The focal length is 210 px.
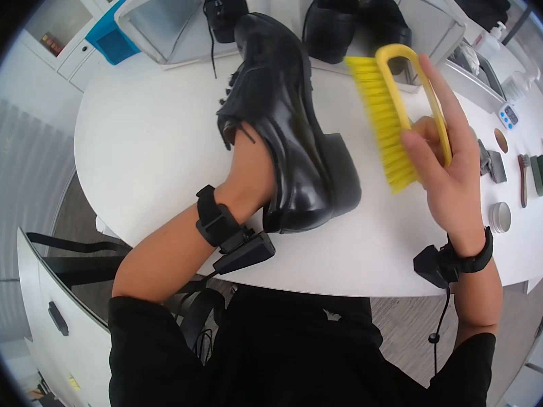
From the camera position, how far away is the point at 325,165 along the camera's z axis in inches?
7.46

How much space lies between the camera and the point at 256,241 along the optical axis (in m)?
0.216

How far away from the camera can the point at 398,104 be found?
0.144 m

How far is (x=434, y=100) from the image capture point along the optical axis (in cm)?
11.9

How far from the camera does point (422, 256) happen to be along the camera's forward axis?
0.581 feet

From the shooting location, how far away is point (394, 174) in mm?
169

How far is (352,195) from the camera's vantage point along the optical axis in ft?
0.648

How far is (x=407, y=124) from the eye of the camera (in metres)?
0.147
